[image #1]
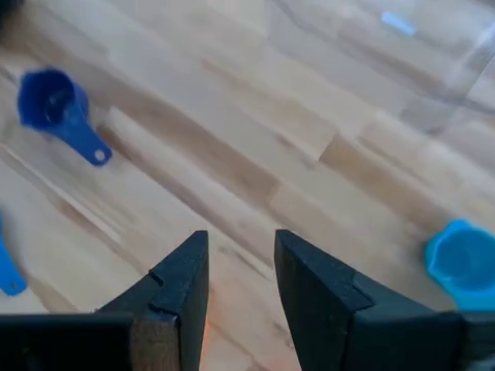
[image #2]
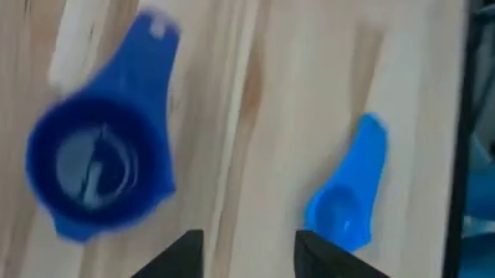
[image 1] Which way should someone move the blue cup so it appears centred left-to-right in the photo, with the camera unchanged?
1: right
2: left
2: left

